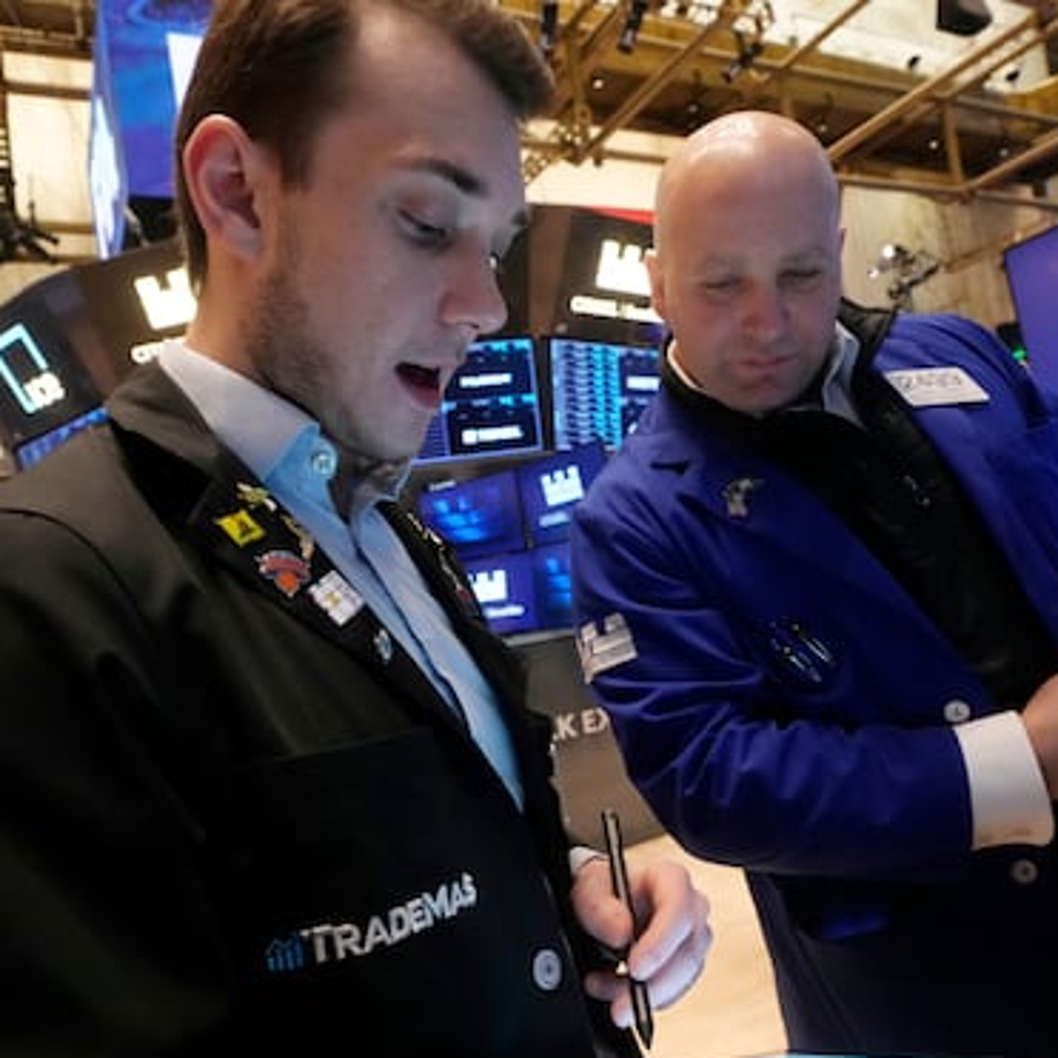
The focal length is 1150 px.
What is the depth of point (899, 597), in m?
0.877
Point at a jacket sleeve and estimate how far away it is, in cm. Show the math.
Location: (754, 697)
Edges: (577, 514), (948, 874)
Apparent span = sqrt((948 - 577)^2 + (874 - 514)^2) = 517 px
True span: about 38.5 cm
Distance = focal length * true span / apparent span = 1150 * 38.5 / 517 = 85.6 cm
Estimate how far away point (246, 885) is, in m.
0.577
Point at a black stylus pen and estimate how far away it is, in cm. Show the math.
Location: (628, 902)
Edges: (608, 808), (648, 1048)
Apparent span = sqrt((648 - 608)^2 + (1048 - 808)^2) = 243 px
True span: about 15.6 cm
Distance = focal length * true span / apparent span = 1150 * 15.6 / 243 = 73.8 cm
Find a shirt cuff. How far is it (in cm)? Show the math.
Location: (1005, 782)
Edges: (985, 717), (1022, 842)
Apparent span = sqrt((1022 - 985)^2 + (842 - 717)^2) = 130 px
True span: about 8.9 cm
Distance = focal length * true span / apparent span = 1150 * 8.9 / 130 = 78.7 cm
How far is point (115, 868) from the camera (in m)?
0.515
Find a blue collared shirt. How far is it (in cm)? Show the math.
Location: (349, 537)
Edges: (183, 343), (520, 799)
Apparent span = sqrt((520 - 183)^2 + (799 - 343)^2) = 567 px
True span: about 36.1 cm
Distance = focal length * true span / apparent span = 1150 * 36.1 / 567 = 73.2 cm
